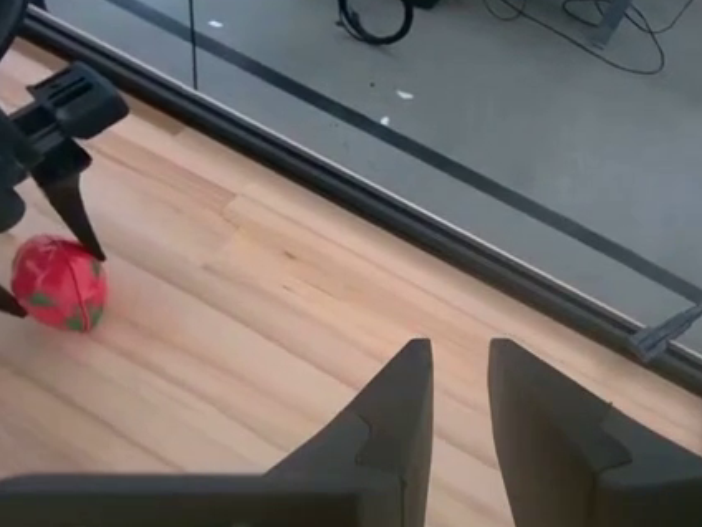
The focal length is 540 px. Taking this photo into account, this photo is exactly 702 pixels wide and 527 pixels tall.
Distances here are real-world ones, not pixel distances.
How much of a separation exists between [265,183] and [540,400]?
0.401m

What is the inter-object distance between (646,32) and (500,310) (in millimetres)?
2809

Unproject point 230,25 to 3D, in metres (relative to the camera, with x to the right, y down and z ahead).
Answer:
(-0.427, -0.860, 1.995)

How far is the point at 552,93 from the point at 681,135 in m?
0.586

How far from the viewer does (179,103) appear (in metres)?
0.475

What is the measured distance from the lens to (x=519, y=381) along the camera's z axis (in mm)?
81

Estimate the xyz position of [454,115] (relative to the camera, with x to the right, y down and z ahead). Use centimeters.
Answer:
(37.7, -53.6, 190.5)

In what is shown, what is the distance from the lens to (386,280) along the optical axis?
415mm

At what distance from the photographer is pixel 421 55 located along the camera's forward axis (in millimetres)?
2076

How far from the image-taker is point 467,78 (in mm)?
2043

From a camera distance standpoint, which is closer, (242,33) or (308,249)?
(308,249)

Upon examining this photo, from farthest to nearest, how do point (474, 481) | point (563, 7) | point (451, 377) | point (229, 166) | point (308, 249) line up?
1. point (563, 7)
2. point (229, 166)
3. point (308, 249)
4. point (451, 377)
5. point (474, 481)

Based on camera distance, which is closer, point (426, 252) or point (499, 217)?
point (426, 252)

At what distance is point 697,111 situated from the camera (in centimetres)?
220.4

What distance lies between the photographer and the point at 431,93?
1.951 metres

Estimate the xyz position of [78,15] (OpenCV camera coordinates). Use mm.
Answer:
(-901, -828, 1896)

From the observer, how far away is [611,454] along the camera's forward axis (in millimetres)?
58

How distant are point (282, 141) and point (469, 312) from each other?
212 millimetres

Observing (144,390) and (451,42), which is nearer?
(144,390)

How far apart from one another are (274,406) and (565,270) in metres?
1.410

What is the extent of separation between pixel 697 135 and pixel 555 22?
0.838 m

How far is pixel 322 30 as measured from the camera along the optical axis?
206.5 centimetres

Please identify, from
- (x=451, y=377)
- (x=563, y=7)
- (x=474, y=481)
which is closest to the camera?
(x=474, y=481)
